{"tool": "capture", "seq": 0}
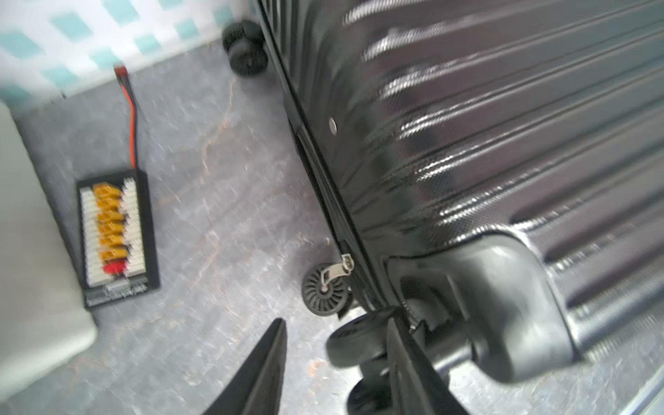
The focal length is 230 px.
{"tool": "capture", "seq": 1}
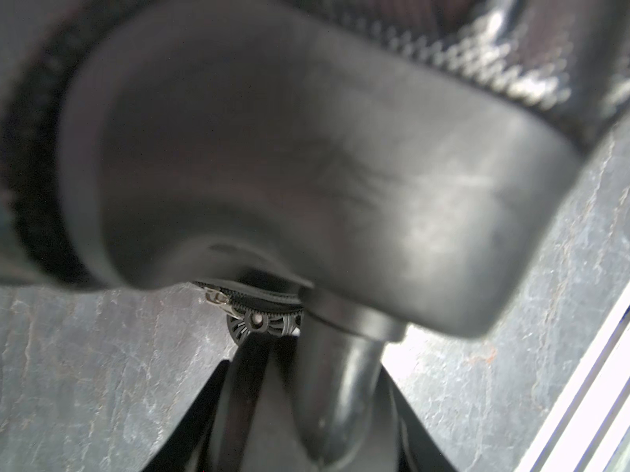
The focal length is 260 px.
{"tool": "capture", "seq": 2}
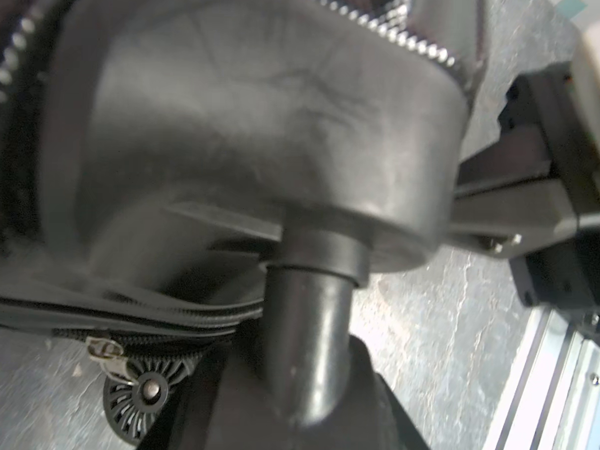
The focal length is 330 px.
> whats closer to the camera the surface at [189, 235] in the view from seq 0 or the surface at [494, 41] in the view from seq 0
The surface at [494, 41] in the view from seq 0.
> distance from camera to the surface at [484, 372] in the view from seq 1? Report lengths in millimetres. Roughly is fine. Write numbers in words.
Two hundred fifty-one millimetres.
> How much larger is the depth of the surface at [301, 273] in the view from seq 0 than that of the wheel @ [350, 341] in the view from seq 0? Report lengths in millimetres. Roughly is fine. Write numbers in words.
One hundred seventy-nine millimetres.
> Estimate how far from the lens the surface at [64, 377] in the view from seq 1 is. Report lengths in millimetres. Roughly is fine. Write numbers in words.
Two hundred twenty-nine millimetres.
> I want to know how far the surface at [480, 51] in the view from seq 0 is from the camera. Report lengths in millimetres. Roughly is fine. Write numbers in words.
One hundred nineteen millimetres.
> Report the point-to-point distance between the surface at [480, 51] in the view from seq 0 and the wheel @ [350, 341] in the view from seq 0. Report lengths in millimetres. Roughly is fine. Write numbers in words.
One hundred fifty-three millimetres.
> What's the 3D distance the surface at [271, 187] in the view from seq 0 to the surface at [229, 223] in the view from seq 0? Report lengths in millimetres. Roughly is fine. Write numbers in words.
Sixty-eight millimetres.
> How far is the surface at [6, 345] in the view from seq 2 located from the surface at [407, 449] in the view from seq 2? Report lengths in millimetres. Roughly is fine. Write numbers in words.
Two hundred thirty-six millimetres.
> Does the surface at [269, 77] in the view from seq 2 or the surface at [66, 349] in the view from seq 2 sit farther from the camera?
The surface at [66, 349] in the view from seq 2.
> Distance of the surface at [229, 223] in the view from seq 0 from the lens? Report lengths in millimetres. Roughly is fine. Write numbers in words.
Two hundred ninety-eight millimetres.
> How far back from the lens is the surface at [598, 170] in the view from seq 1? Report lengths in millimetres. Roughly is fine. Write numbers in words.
Two hundred sixty millimetres.
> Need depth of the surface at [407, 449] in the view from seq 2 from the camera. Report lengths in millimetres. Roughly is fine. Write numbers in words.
Sixty-nine millimetres.
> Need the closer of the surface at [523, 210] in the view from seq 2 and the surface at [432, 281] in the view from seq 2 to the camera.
The surface at [523, 210] in the view from seq 2.
